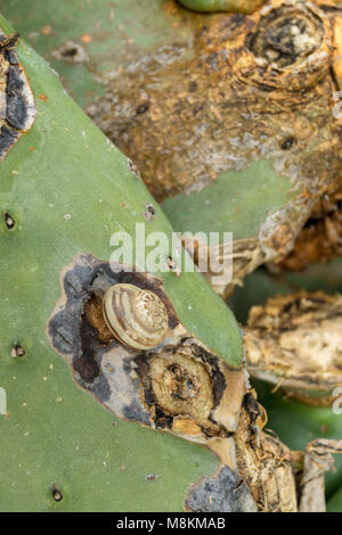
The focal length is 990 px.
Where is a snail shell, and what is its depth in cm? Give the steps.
Location: (136, 315)
Endpoints: (108, 289), (162, 340)
Apparent span = sqrt((162 - 108)^2 + (340 - 289)^2) = 74 px
True span: about 1.6 cm
Depth = focal length * true span / apparent span = 990 * 1.6 / 74 = 21.4 cm
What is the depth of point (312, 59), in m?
0.262
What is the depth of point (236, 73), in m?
0.270
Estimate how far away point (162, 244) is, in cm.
23.8
